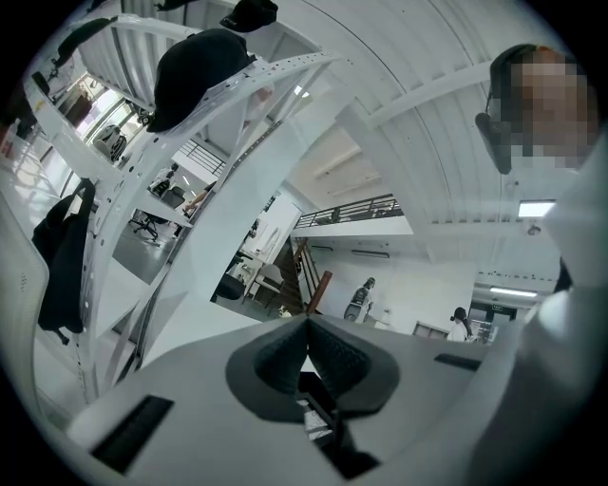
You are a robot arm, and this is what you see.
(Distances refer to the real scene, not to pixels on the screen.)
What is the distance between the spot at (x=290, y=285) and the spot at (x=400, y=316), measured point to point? 2.85 metres
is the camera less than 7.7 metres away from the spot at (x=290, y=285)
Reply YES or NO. YES
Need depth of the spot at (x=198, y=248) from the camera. 0.54 metres
